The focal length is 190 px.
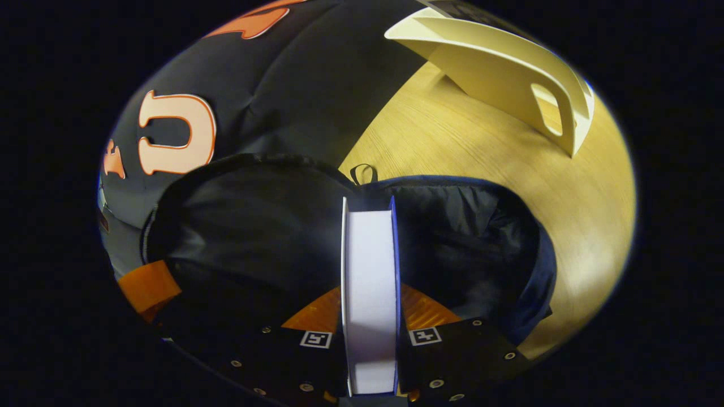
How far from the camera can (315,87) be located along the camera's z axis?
29.8 centimetres

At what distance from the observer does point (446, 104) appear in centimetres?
26.7

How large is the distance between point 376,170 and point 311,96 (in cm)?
25.0

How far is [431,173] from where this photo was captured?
0.288 m

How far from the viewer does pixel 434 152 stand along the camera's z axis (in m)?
0.287

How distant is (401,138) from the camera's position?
361 mm

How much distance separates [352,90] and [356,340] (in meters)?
0.479

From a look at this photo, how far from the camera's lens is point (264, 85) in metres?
0.240

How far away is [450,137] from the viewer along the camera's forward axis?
0.260m

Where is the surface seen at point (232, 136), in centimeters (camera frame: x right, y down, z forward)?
(-30.2, -18.8, 30.6)

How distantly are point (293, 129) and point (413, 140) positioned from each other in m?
0.276

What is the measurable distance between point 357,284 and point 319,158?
46.4 centimetres

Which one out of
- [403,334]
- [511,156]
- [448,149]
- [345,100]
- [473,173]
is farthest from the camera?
[345,100]

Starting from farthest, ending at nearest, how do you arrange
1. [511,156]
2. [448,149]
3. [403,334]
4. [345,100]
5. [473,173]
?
[345,100] > [448,149] > [473,173] > [511,156] > [403,334]

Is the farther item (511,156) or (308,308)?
(511,156)

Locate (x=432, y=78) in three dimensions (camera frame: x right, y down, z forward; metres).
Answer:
(0.163, -0.343, 0.295)

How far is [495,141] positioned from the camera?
0.193 meters

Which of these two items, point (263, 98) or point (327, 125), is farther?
point (327, 125)

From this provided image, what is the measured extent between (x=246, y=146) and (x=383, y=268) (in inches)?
17.25

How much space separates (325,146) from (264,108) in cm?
21.1

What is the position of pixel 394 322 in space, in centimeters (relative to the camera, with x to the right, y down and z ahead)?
(2.0, 8.1, 9.1)

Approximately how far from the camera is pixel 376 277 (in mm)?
109
